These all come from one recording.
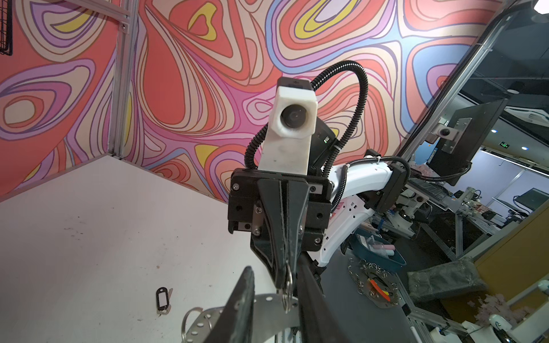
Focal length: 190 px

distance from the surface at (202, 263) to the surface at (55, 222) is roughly 0.358 metres
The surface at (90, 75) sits 0.576 metres from the camera.
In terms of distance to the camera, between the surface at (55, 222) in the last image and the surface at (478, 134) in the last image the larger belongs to the surface at (478, 134) in the last image.
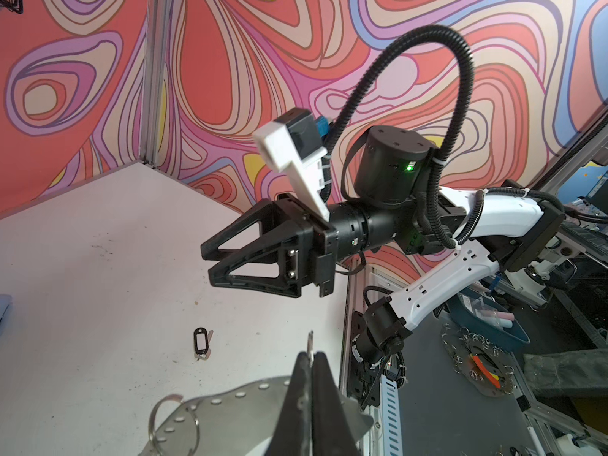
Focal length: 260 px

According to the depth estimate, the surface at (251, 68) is 0.644 metres from the camera.
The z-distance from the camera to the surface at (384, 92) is 0.599 metres.
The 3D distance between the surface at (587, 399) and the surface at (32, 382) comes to 2.928 metres.
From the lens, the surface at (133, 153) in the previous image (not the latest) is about 0.794 metres away.
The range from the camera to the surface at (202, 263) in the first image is 0.533 metres.
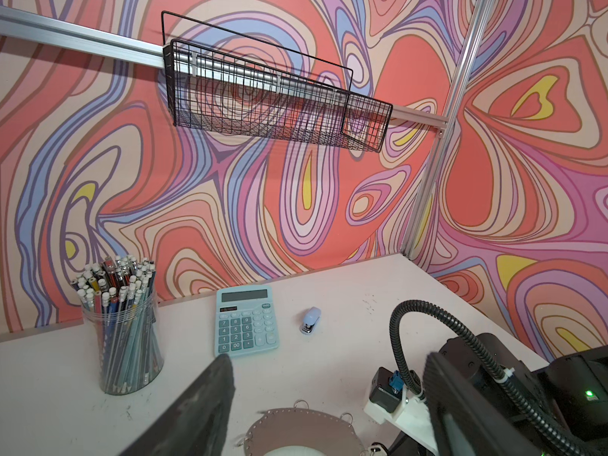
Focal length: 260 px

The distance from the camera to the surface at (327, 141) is 0.599 metres.
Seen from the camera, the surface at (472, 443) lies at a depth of 0.064 metres.
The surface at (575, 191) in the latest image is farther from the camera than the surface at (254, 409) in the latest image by 0.106 metres.
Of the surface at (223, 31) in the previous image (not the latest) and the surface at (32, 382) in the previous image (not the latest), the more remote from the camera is the surface at (223, 31) in the previous image (not the latest).
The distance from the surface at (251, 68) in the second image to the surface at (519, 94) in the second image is 0.625 metres.
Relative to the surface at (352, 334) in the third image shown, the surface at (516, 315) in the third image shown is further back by 0.092 metres.
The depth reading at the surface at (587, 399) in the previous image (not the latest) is 1.777 metres.
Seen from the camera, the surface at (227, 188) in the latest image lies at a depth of 0.587 metres.
